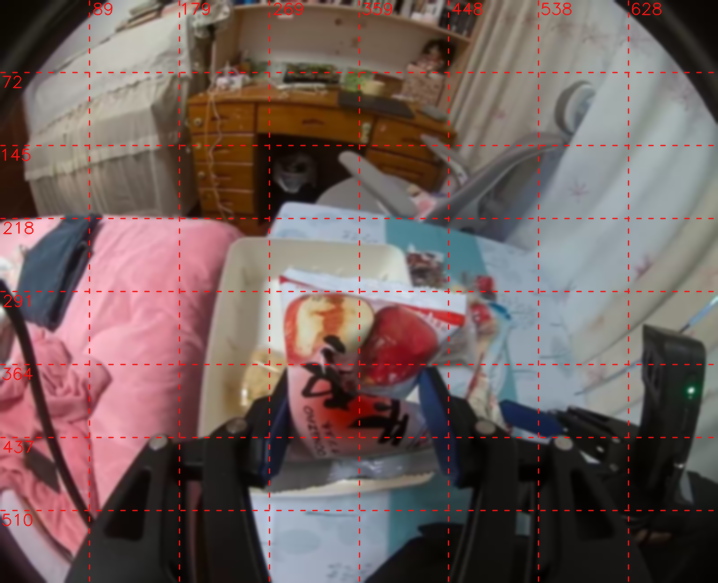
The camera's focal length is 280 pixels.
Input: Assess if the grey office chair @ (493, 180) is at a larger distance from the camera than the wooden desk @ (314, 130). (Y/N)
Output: N
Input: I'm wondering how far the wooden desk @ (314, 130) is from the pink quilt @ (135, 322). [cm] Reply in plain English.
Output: Somewhere around 96.7 cm.
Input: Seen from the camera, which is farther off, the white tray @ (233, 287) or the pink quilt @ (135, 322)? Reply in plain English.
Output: Farther: the pink quilt
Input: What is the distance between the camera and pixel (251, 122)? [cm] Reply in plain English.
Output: The depth is 91.7 cm.
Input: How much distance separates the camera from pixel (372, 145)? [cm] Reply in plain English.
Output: Approximately 103.4 cm.
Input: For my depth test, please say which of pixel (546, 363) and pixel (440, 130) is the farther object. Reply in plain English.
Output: Pixel (440, 130) is deeper.
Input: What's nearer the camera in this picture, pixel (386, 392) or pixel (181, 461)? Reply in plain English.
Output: Pixel (181, 461), by the look of it.
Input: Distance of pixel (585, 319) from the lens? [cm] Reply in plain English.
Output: Maybe 45.7 cm.
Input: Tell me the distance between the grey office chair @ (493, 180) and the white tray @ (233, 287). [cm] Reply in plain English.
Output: Roughly 53.2 cm.
